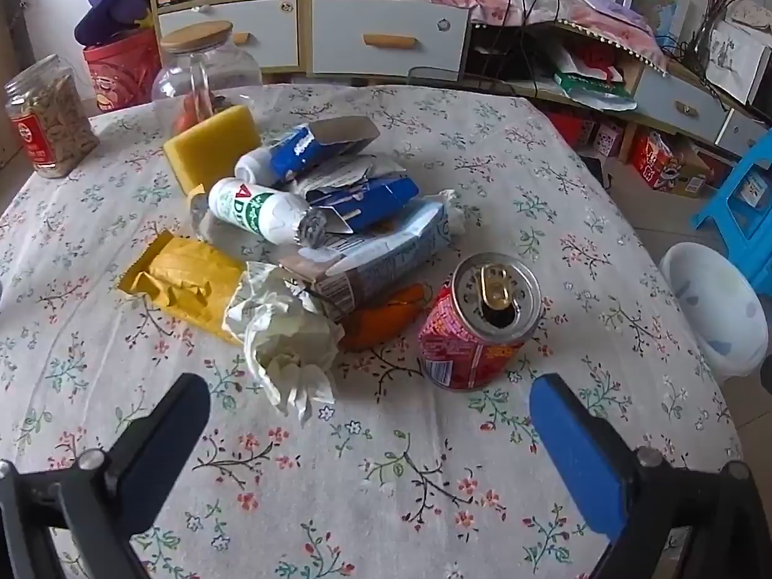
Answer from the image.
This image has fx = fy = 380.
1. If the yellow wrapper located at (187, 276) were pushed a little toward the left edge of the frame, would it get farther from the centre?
Yes
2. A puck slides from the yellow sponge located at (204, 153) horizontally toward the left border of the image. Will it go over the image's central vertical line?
No
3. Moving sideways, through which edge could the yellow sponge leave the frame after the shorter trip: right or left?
Left
